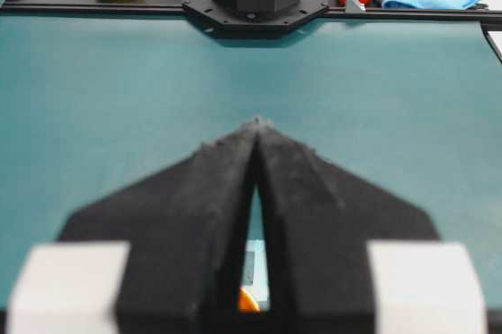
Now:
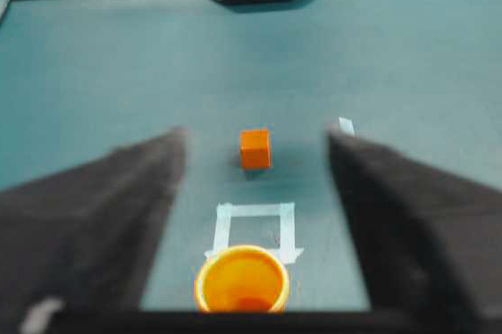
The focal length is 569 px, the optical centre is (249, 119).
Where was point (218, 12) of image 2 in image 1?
[205, 44]
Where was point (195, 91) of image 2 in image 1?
[177, 120]
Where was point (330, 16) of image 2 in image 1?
[315, 57]
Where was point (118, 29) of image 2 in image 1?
[104, 53]
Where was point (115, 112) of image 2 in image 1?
[96, 135]
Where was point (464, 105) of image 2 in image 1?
[440, 155]
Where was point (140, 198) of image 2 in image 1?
on the gripper
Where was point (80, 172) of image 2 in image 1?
on the gripper
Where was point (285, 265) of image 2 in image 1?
[257, 302]
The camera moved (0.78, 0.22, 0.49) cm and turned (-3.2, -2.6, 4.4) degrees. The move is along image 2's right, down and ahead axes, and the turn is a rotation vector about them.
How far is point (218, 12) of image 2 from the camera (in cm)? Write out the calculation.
Match in image 1: (205, 44)
Lens distortion: small
Corrected for the turn = (205, 44) rotated by (3.2, 2.6, -4.4) degrees = (224, 14)
Disparity in x = 224 - 218 = 6 px, too small to triangulate
Estimated depth ≈ 78.3 cm
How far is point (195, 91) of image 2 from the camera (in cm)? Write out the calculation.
Match in image 1: (177, 120)
Lens distortion: small
Corrected for the turn = (177, 120) rotated by (3.2, 2.6, -4.4) degrees = (202, 93)
Disparity in x = 202 - 195 = 7 px, too small to triangulate
Estimated depth ≈ 62.7 cm
